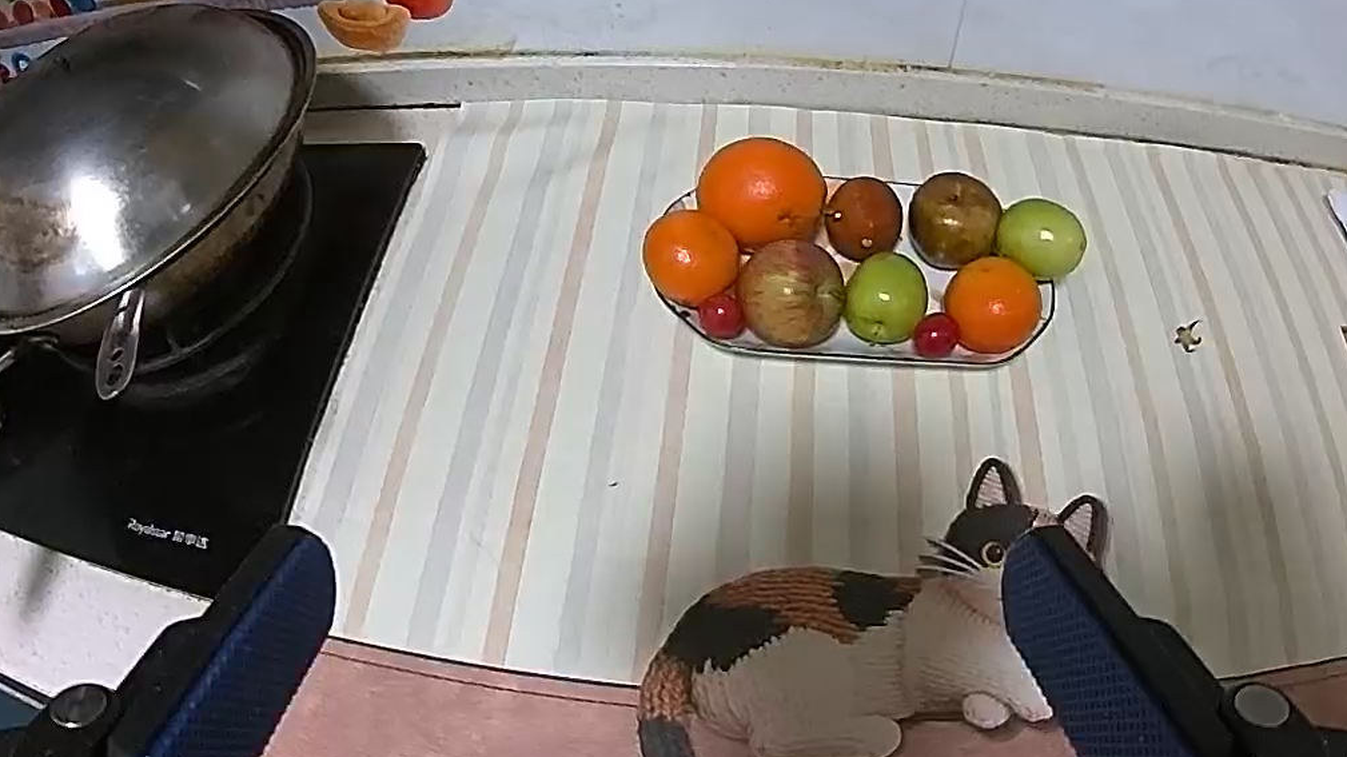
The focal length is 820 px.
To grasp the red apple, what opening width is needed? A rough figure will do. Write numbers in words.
Seven centimetres
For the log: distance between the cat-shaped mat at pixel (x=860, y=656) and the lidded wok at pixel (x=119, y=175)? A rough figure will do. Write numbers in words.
Fifty centimetres
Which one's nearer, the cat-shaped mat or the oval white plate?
The cat-shaped mat
